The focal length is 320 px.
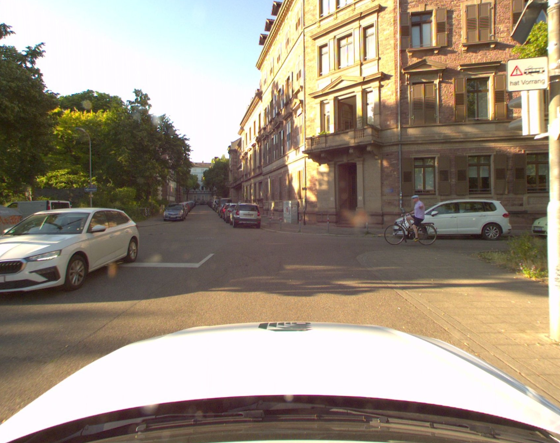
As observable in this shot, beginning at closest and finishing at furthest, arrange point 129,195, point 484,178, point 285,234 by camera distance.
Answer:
1. point 285,234
2. point 484,178
3. point 129,195

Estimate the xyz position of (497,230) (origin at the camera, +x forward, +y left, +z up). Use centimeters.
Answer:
(1263, -858, -33)

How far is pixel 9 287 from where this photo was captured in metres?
5.49

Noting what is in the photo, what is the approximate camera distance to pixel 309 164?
69.2ft

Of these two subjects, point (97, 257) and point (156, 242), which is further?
point (156, 242)

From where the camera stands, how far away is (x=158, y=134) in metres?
34.4

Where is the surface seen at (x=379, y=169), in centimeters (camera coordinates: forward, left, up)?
(1768, -554, 288)

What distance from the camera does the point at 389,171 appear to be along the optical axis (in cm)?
1737

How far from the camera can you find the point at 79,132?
44554mm

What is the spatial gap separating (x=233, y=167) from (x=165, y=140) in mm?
31102

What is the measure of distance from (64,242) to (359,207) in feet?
50.5

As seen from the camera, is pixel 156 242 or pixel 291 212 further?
pixel 291 212

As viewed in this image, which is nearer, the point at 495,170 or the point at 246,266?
the point at 246,266

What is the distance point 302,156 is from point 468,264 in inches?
633

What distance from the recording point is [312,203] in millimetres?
21209

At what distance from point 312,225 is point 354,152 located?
4902 millimetres

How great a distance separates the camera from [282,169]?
2747cm

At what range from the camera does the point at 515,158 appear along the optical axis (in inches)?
621

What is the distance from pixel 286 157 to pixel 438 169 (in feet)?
40.7

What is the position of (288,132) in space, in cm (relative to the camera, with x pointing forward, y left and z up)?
(2554, -69, 712)

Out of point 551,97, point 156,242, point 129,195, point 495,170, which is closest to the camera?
point 551,97

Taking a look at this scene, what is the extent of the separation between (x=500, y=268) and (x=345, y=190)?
45.5 feet

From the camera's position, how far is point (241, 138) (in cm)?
5729
